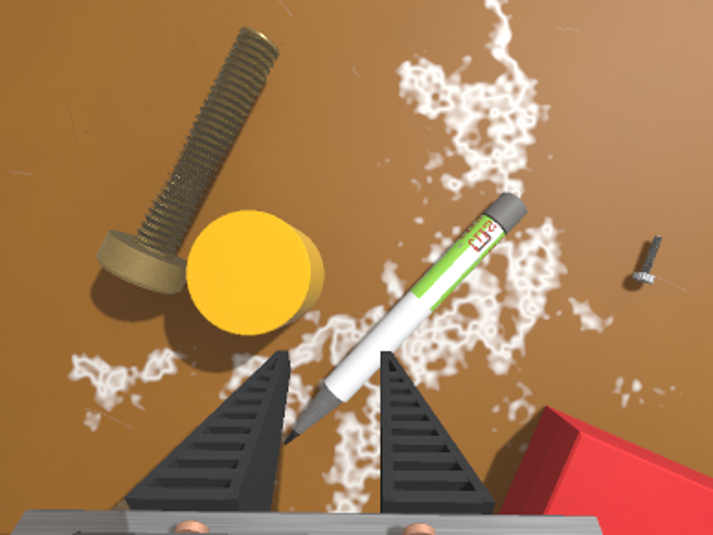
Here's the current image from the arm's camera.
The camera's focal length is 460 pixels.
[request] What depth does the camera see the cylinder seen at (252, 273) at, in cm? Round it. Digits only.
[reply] 15
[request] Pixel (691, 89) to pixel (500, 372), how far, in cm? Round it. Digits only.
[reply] 13
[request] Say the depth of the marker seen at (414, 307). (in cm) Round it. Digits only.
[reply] 17
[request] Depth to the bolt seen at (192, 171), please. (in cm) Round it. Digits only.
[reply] 17
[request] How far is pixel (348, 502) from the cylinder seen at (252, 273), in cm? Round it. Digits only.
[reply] 10
